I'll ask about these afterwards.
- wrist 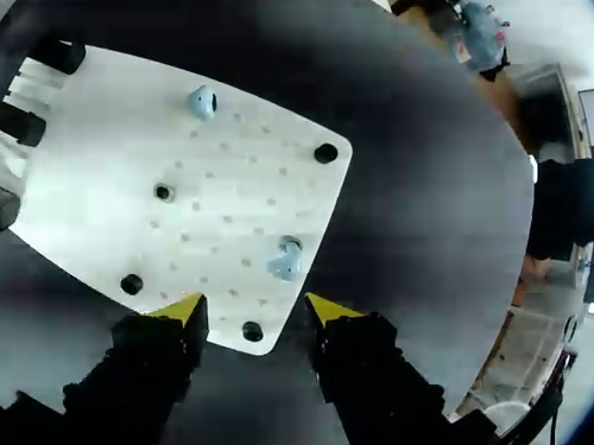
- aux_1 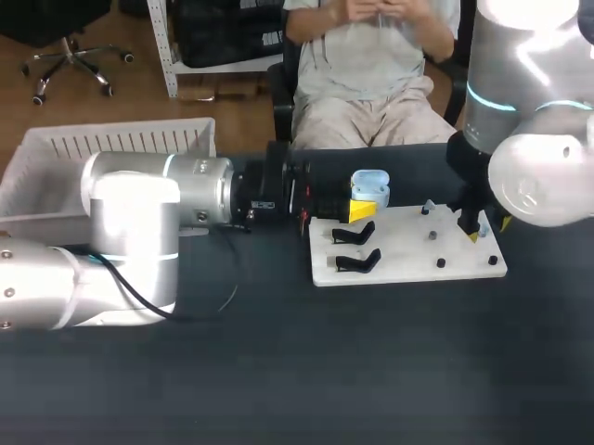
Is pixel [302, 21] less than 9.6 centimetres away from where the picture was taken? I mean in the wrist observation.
nope
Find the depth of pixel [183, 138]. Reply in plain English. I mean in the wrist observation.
Pixel [183, 138] sits about 13.5 centimetres away.
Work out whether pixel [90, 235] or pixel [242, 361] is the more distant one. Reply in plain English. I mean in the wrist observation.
Farther: pixel [242, 361]
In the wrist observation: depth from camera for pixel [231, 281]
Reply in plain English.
Somewhere near 14.7 centimetres.
